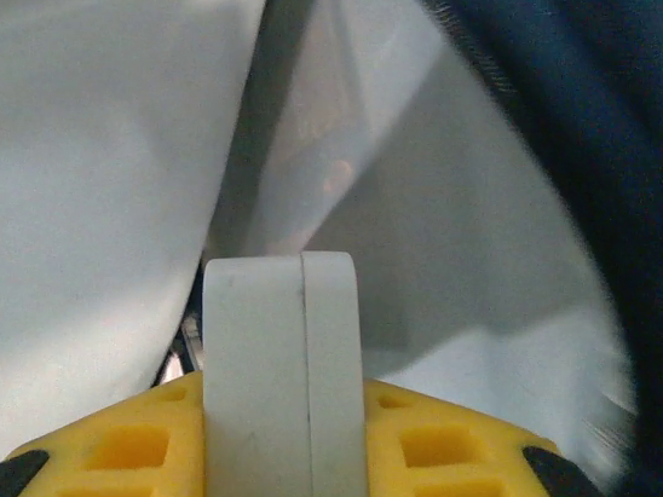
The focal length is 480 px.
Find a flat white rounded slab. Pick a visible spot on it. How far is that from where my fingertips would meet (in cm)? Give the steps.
Where the fingertips would meet: at (279, 400), depth: about 9.3 cm
Flat white rounded slab: at (276, 336), depth: about 7.6 cm
Ahead = object depth - fingertip depth = 7.6 - 9.3 = -1.7 cm
Right of the fingertips: about -0.1 cm
Down from the fingertips: about -1.7 cm
Straight-line distance = sqrt(ahead^2 + right^2 + down^2) = sqrt((-1.7)^2 + (-0.1)^2 + (-1.7)^2) = 2.4 cm
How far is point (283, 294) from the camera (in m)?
0.077
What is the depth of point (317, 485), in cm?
6.8
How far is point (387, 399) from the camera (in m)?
0.080
